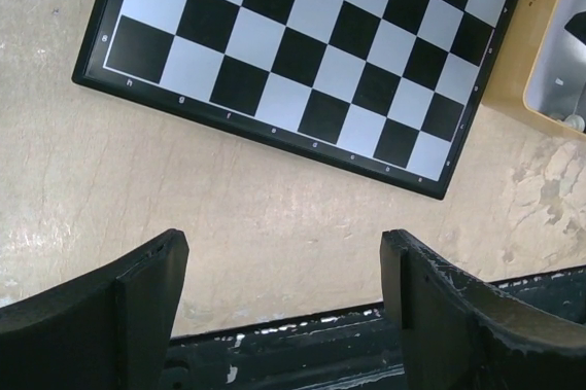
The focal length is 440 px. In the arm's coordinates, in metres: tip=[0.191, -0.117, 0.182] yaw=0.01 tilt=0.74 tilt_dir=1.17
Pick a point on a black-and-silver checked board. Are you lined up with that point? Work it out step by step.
Black-and-silver checked board: pixel (301, 28)
Where the gripper would land if it went straight down: (214, 160)
Gap right in the picture: about 0.056 m
Gap up in the picture: about 0.088 m
Picture right, in the arm's axes = (cos(yaw), sin(yaw)) = (cos(0.01), sin(0.01)) = (1.000, 0.010)
Picture up, in the arm's axes = (-sin(yaw), cos(yaw)) = (-0.010, 1.000)
Move = gap right * picture right + gap up * picture up = 0.056 * (1.000, 0.010) + 0.088 * (-0.010, 1.000) = (0.055, 0.089) m
Goal = tip + move = (0.191, -0.117) + (0.055, 0.089) = (0.246, -0.028) m
Length of the move = sqrt(0.055^2 + 0.089^2) = 0.105 m
Lined up (within 0.02 m)? 0.105 >= 0.02, so no
